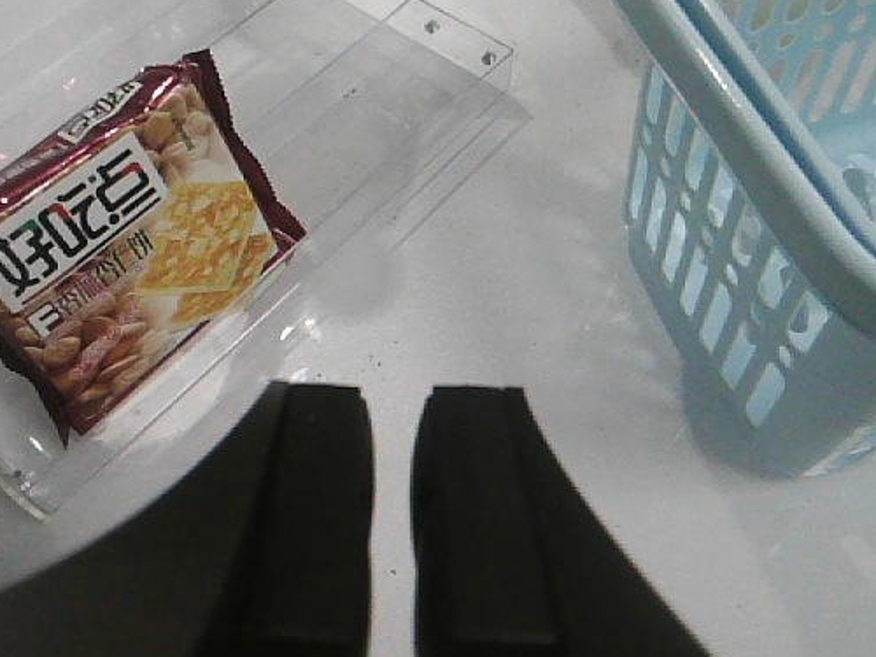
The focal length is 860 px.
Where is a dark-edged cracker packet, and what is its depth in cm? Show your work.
Position in the image: (141, 223)
Edge pixels: (42, 143), (194, 330)
Size in pixels = sqrt((194 - 42)^2 + (330 - 143)^2) = 241 px
Physical size: about 11.1 cm
Depth = focal length * physical size / size in pixels = 860 * 11.1 / 241 = 39.6 cm
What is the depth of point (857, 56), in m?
0.434
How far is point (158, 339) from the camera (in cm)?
39.5
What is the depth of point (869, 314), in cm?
23.0
